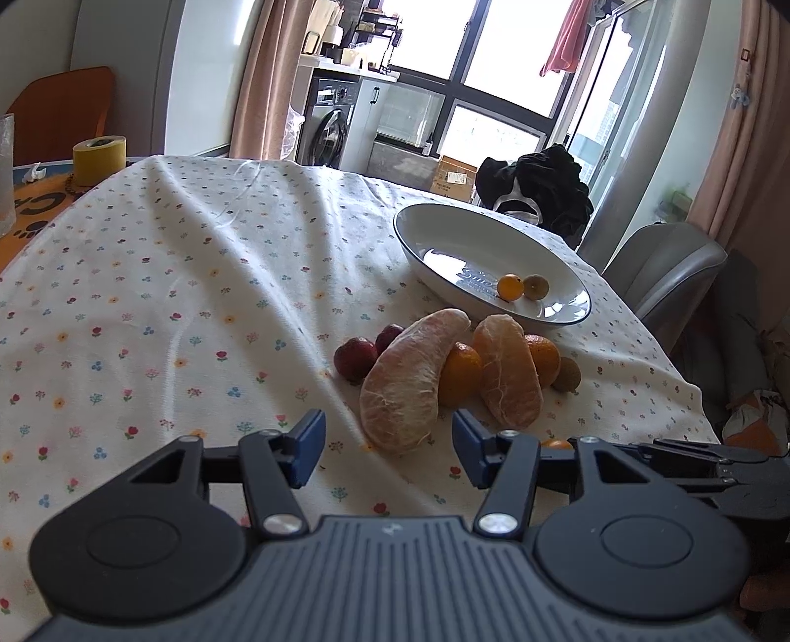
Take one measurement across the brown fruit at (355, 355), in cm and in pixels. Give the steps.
Actual span ≈ 2.5 cm
Opposite edges: (341, 375), (368, 340)
Span in pixels = √((368 - 341)² + (375 - 340)²) = 44 px
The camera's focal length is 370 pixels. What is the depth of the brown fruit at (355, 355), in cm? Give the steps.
Distance from the camera = focal length × actual span / span in pixels = 370 × 2.5 / 44 = 21.0 cm
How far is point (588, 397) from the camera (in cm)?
26.5
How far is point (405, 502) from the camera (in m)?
0.159
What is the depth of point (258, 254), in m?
0.289
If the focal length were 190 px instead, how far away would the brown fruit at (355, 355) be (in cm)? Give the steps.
Distance from the camera = focal length × actual span / span in pixels = 190 × 2.5 / 44 = 10.8 cm
